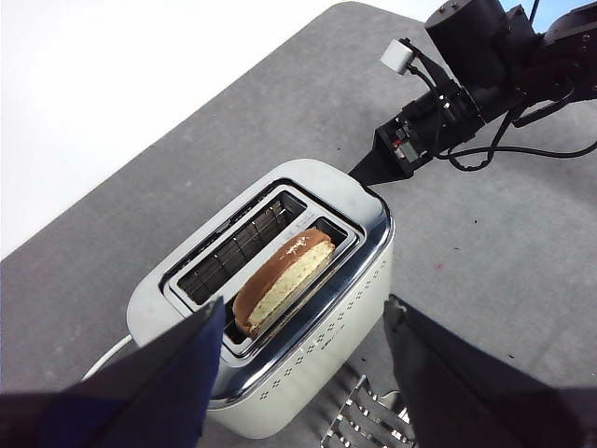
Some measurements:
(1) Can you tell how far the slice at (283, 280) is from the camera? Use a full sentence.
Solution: In camera coordinates, the slice at (283, 280) has a depth of 329 millimetres.
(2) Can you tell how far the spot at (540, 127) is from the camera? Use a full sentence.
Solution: In camera coordinates, the spot at (540, 127) has a depth of 666 millimetres.
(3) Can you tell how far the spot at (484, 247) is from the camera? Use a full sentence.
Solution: In camera coordinates, the spot at (484, 247) has a depth of 561 millimetres.
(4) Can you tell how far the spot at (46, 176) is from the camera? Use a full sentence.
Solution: In camera coordinates, the spot at (46, 176) has a depth of 653 millimetres.
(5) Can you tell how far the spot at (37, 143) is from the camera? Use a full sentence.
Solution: In camera coordinates, the spot at (37, 143) has a depth of 618 millimetres.
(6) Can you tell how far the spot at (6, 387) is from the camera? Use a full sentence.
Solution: In camera coordinates, the spot at (6, 387) has a depth of 547 millimetres.
